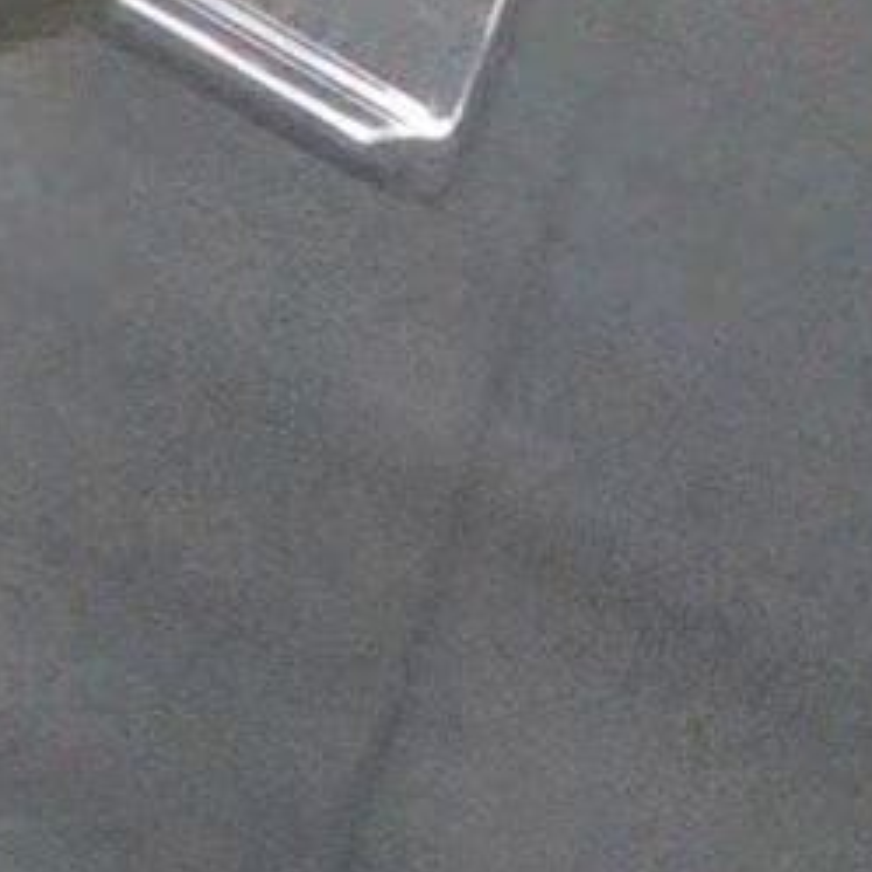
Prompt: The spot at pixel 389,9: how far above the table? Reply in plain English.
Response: Its height is 0.0 centimeters.

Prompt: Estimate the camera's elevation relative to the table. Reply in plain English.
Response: The camera is at 26.9 centimeters.

